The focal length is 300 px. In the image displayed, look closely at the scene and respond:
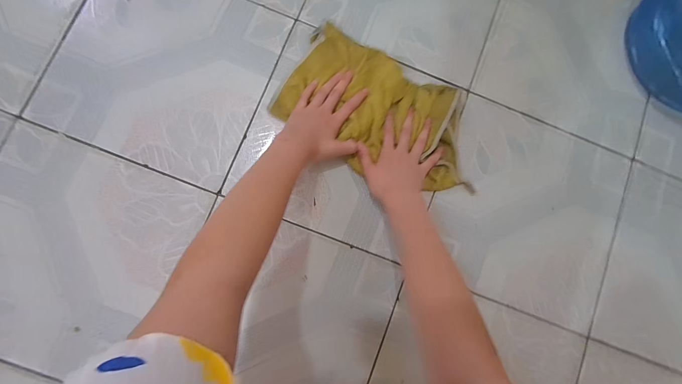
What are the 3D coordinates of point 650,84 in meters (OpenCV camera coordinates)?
(0.532, -0.185, 0.521)

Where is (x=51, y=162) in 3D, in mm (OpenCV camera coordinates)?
(-412, -42, 431)

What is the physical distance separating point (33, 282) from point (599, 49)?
37.63 inches

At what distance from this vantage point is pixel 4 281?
1.366 feet

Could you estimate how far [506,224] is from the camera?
48.3 cm

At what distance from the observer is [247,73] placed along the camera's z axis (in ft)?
1.532

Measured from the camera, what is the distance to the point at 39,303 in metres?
0.418

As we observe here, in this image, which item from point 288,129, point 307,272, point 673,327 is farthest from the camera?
point 673,327

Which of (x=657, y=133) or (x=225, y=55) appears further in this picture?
(x=657, y=133)

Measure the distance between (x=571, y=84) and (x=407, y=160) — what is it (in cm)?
33.3

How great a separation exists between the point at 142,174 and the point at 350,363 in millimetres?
406

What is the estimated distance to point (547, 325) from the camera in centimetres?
46.8

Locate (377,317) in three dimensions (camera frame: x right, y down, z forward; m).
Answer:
(0.054, 0.185, 0.445)

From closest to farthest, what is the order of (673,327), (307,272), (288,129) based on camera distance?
(288,129) < (307,272) < (673,327)

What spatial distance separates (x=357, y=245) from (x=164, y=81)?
37.8 cm

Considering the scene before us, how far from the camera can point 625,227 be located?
50.1cm

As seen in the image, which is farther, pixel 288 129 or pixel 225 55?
pixel 225 55

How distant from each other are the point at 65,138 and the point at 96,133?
4.3cm

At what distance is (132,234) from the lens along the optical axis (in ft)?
1.396

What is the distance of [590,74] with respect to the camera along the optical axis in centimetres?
52.0

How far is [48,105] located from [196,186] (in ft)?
0.807

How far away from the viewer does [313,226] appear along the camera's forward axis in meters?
0.448

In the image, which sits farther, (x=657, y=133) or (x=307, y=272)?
(x=657, y=133)
